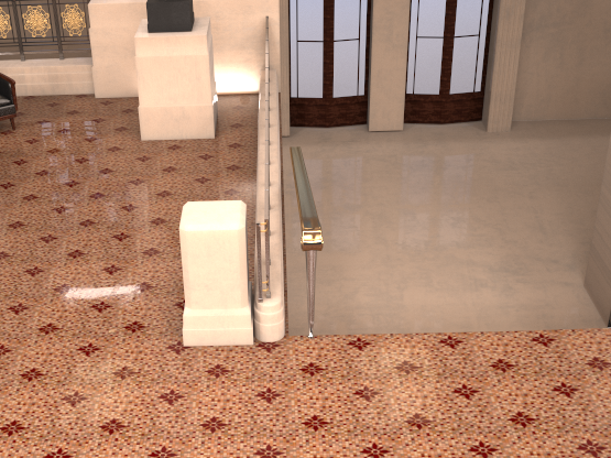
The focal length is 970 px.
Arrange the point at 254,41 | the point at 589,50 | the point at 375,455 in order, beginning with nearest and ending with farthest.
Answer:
the point at 375,455, the point at 254,41, the point at 589,50

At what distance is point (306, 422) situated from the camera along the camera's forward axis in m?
5.32

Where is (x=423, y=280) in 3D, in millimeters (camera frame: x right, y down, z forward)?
(1563, 692, 13069)

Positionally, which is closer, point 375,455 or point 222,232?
point 375,455

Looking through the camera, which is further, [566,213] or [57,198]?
[566,213]

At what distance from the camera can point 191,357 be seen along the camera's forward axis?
592 cm

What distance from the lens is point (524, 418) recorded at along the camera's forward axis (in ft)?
17.5

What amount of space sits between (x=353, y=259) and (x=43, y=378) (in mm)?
8245

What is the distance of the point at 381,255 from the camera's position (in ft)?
45.0

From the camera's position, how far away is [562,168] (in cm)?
1647

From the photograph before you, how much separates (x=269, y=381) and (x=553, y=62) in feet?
45.4

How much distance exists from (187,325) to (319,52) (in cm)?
1236

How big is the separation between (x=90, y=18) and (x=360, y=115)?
874cm

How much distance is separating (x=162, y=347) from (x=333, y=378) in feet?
3.67

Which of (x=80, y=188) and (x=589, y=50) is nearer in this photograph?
(x=80, y=188)

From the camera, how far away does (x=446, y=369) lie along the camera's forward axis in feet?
19.0

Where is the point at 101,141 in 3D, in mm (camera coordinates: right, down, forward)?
(-1946, -829, 9358)

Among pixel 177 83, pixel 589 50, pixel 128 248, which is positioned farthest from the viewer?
pixel 589 50

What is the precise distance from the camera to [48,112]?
10138mm

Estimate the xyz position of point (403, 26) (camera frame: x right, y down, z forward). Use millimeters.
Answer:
(1646, -3391, 17345)

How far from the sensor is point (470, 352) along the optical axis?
5.96 m

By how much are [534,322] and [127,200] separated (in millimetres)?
6011

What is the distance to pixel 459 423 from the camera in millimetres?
5308
